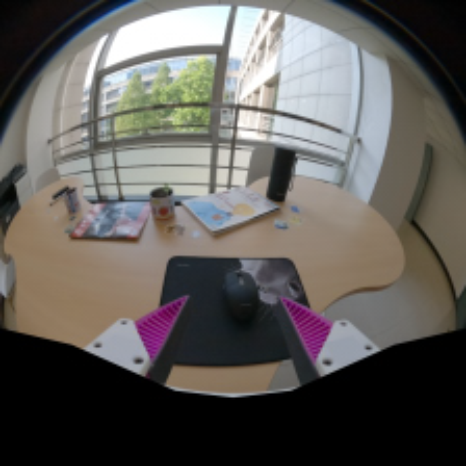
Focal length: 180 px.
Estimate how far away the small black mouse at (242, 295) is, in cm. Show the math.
Physical size ≈ 5.1 cm
Endpoints: (228, 299), (256, 292)
Size in the image = √((256 - 228)² + (299 - 292)²) = 29 px
Depth = focal length × physical size / size in the image = 180 × 5.1 / 29 = 31.7 cm
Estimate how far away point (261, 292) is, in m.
0.357
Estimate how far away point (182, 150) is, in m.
1.661
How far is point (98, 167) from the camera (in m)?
1.650
